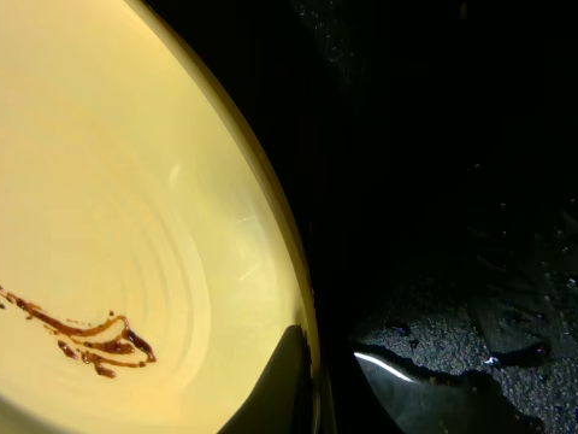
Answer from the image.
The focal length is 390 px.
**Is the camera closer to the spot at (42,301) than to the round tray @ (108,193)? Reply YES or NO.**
NO

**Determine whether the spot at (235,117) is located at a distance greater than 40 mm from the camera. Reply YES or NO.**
YES

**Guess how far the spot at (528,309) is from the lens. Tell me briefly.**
Somewhere near 79 mm.

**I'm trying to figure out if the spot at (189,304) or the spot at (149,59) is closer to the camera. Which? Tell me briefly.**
Looks like the spot at (149,59).

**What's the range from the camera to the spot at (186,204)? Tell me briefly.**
I'd estimate 91 mm.

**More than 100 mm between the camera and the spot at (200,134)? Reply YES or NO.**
NO

